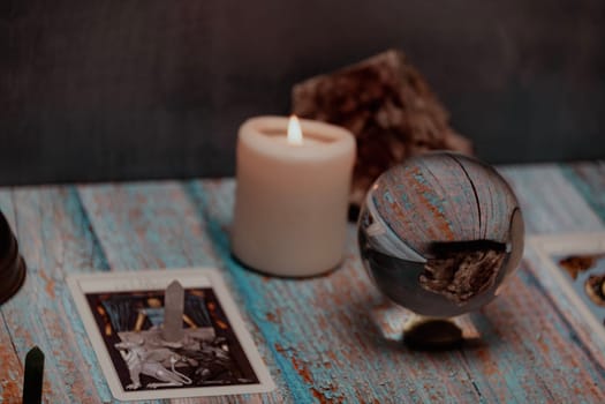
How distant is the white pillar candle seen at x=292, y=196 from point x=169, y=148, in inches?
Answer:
5.0
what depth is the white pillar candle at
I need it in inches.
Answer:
33.5
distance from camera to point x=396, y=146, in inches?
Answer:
36.7
